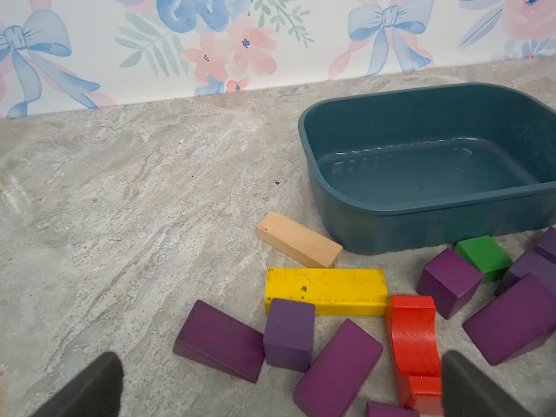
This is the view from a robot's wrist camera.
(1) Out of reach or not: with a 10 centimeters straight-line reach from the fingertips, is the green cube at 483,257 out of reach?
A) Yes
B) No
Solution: A) Yes
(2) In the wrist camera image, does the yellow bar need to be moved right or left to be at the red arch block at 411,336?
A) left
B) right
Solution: B) right
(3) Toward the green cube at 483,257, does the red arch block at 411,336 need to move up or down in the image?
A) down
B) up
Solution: B) up
